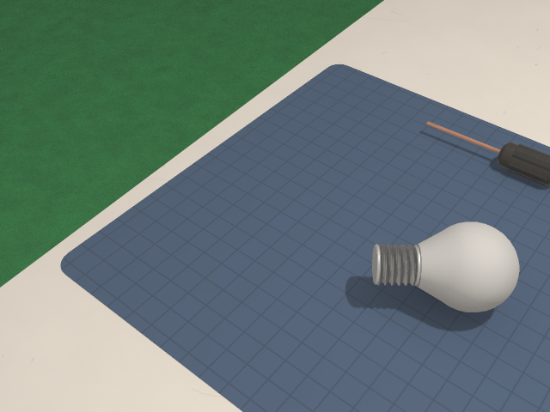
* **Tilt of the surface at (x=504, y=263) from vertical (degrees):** 47
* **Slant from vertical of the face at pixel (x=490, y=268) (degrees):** 47
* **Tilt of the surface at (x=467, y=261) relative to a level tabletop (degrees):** 39
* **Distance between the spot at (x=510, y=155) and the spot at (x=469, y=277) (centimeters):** 16
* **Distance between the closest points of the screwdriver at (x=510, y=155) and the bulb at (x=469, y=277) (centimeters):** 10
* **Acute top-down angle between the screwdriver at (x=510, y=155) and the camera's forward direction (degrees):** 53
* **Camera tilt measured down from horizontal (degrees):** 44
